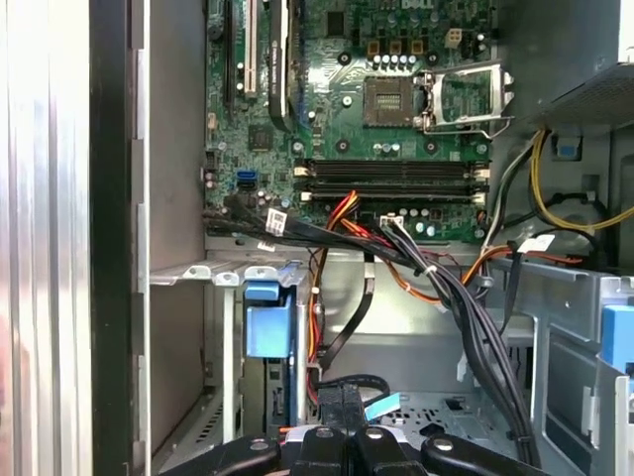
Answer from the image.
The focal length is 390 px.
Quick one: depth of the bare motherboard at pixel (396,129)?
A. 335 mm
B. 225 mm
A. 335 mm
Checking: how far is pixel (123,208) from my camera right now?
A. 388 mm
B. 189 mm
B. 189 mm
For this image, determine the depth of pixel (132,23).
A. 189 mm
B. 377 mm
C. 48 mm
D. 95 mm
A. 189 mm
How far into the scene is pixel (429,61), counting from the camera?
A. 331 mm
B. 194 mm
A. 331 mm
